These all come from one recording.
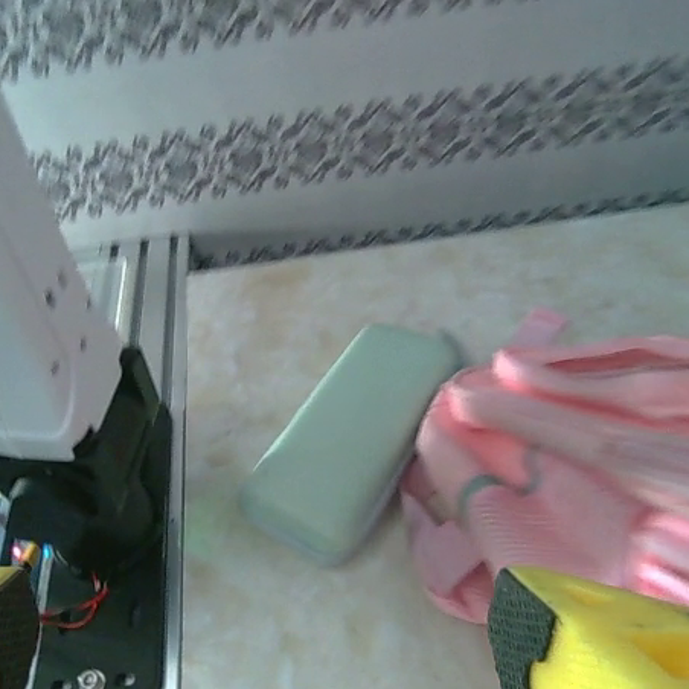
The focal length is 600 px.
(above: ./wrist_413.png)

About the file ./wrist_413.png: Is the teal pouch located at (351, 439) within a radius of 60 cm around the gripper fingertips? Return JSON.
{"answer": true}
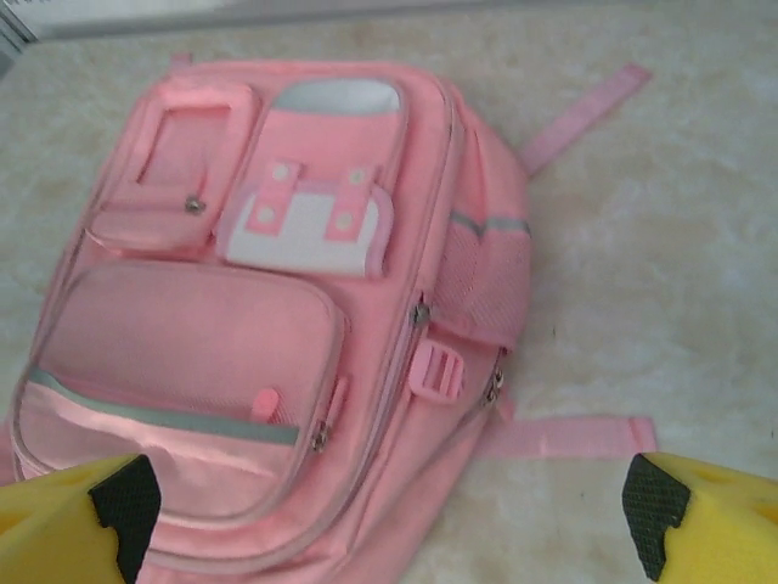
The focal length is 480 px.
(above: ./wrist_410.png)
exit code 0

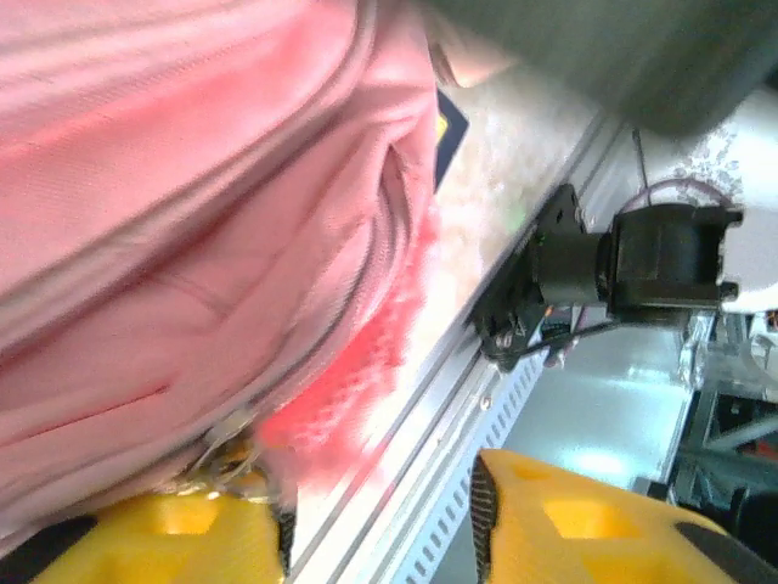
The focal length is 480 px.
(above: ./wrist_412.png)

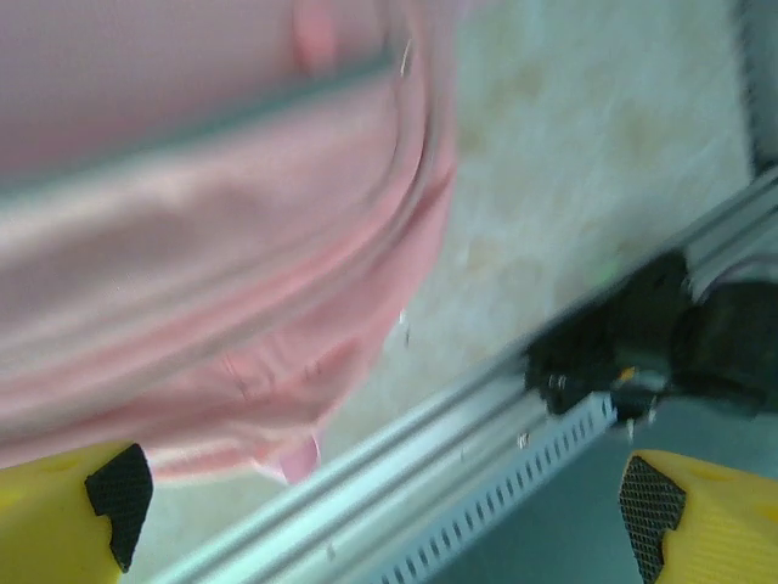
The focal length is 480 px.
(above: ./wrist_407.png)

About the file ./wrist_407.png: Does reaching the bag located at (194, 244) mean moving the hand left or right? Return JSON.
{"answer": "left"}
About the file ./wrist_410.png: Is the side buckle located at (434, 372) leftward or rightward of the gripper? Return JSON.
{"answer": "right"}
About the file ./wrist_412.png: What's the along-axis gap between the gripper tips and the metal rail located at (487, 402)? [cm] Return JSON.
{"answer_cm": 24.0}
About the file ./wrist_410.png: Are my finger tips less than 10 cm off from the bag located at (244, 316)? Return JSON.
{"answer": false}
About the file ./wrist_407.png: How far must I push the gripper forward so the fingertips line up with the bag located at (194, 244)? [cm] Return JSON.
{"answer_cm": 8.1}
